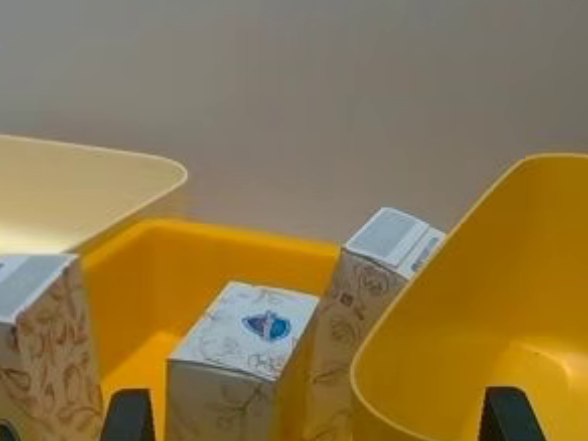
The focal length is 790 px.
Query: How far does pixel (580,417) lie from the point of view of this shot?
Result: 41.3 centimetres.
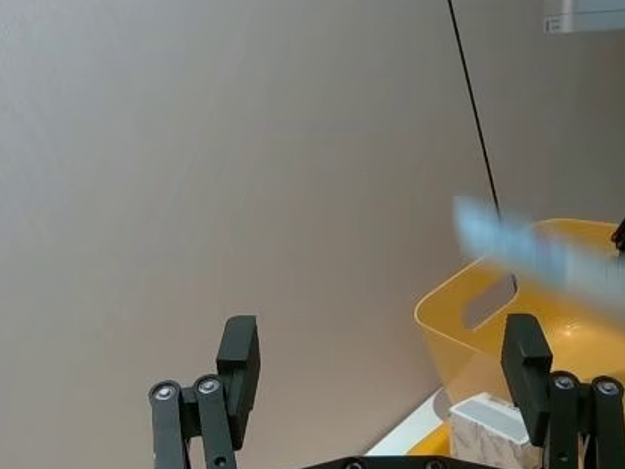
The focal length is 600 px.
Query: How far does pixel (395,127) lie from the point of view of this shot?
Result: 51.0 centimetres.
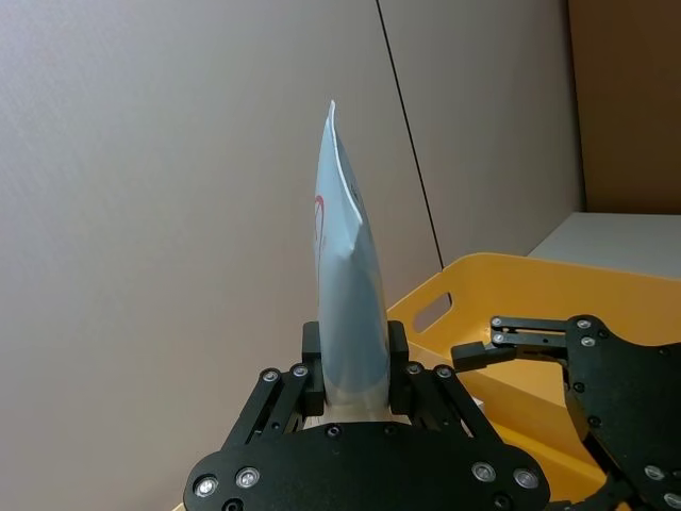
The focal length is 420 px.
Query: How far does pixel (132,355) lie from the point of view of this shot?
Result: 36.6 centimetres.
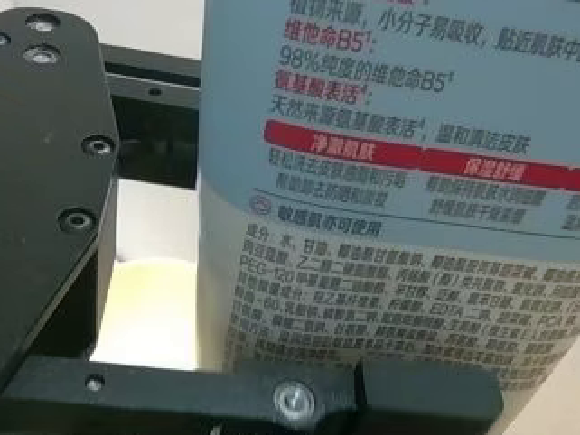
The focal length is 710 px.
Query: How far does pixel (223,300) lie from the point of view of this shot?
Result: 9.9 centimetres.
